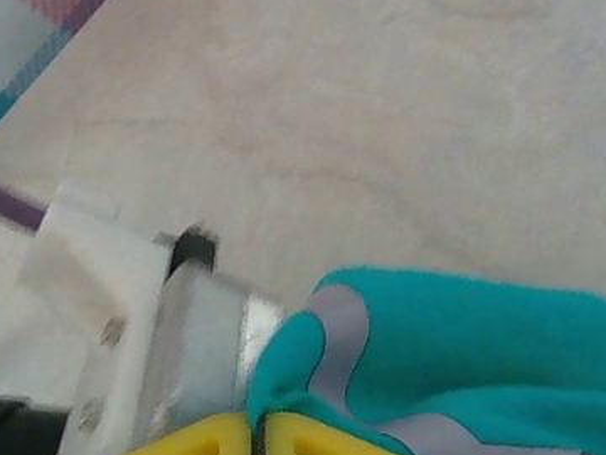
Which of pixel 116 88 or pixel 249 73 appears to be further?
pixel 116 88

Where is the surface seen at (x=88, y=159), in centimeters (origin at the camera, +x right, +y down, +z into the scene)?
(-16.1, -5.1, 48.3)

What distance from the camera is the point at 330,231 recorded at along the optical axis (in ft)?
1.143

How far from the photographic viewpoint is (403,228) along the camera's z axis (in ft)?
1.074

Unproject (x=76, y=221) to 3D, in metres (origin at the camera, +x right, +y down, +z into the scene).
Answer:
(-0.049, -0.001, 0.141)

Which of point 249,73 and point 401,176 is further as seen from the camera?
point 249,73

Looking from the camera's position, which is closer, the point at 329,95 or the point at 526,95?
the point at 526,95

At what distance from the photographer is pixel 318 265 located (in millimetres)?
345

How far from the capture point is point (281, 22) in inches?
16.56

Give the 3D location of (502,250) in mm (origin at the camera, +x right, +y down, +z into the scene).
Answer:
(87, 10, 298)

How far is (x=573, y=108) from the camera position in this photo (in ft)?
0.992

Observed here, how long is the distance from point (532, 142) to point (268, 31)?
194 mm

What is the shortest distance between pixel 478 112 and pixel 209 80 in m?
0.191

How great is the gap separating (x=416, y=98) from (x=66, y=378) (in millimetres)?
275

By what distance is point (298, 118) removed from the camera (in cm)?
38.6

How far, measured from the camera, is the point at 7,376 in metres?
0.447

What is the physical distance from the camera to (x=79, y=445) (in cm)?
12.5

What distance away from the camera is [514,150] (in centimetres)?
31.1

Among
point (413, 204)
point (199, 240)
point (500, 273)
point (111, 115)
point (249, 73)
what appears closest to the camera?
point (199, 240)

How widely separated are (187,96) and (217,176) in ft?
0.248

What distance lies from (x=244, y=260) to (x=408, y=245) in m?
0.097

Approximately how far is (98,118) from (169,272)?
39.2cm

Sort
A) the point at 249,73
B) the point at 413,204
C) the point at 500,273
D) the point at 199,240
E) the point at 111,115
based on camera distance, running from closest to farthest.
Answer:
the point at 199,240 < the point at 500,273 < the point at 413,204 < the point at 249,73 < the point at 111,115
